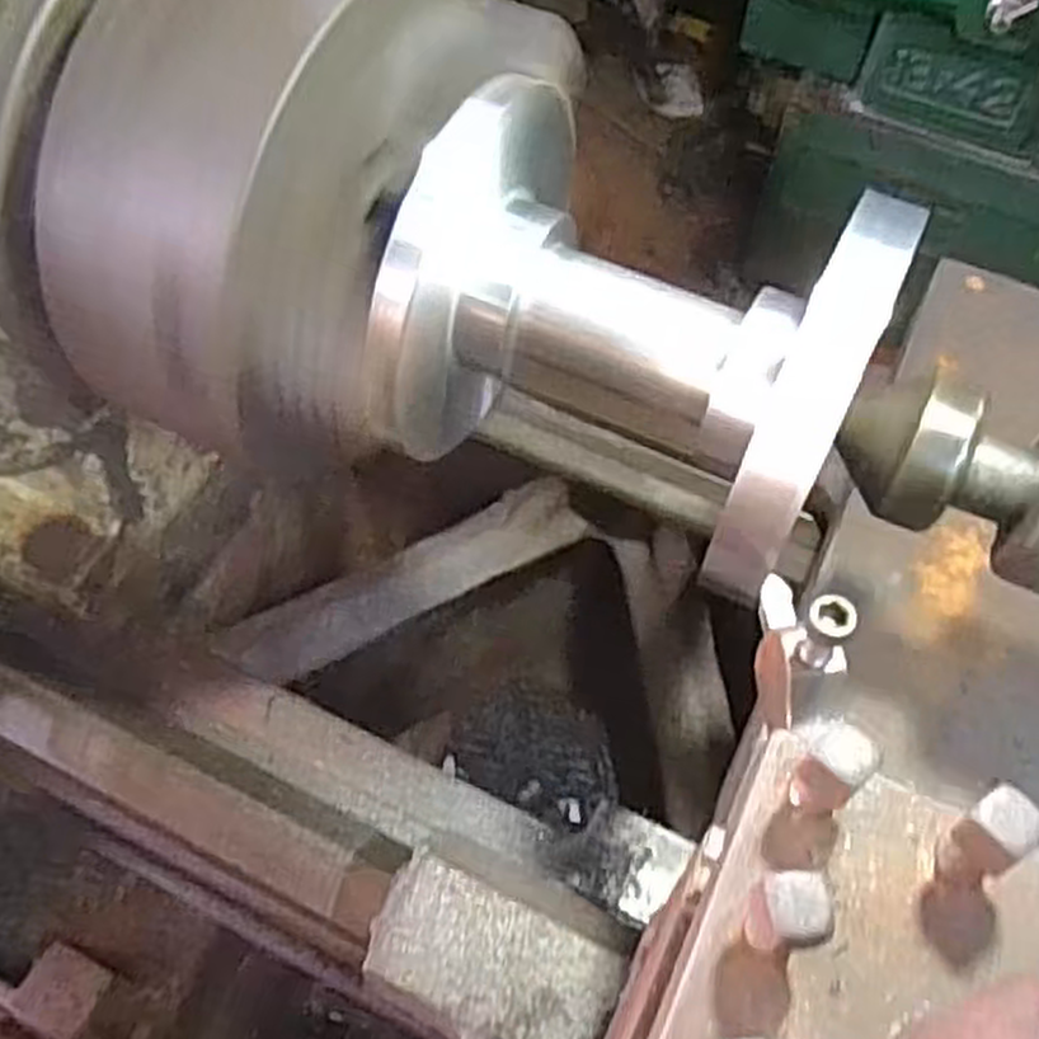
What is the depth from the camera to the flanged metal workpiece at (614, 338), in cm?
40.3
